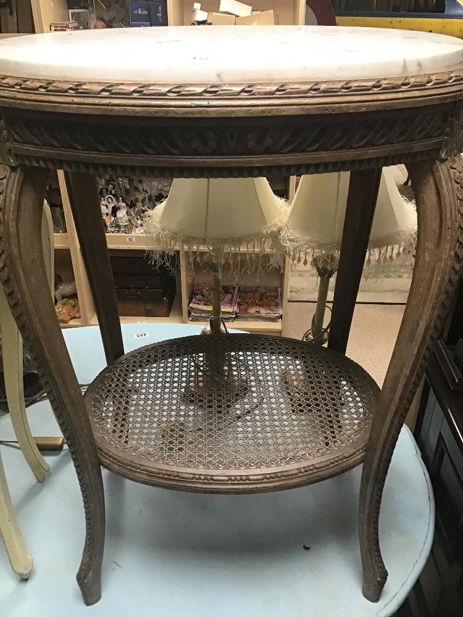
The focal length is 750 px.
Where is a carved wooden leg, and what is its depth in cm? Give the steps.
Pixel: (95, 258)
Endpoints: (79, 173), (116, 358)
Size in the image = √((116 - 79)² + (358 - 173)²) = 189 px
True size ≈ 36.5 cm
Depth = focal length · true size / size in the image = 750 · 36.5 / 189 = 144.8 cm
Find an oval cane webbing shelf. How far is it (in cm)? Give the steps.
Pixel: (231, 413)
Endpoints: (90, 413), (374, 408)
Size in the image = √((374 - 90)² + (413 - 408)²) = 284 px
True size ≈ 51.9 cm
Depth = focal length · true size / size in the image = 750 · 51.9 / 284 = 137.1 cm
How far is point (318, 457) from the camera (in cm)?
122.6
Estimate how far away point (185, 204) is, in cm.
149.2
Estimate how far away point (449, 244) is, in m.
1.07
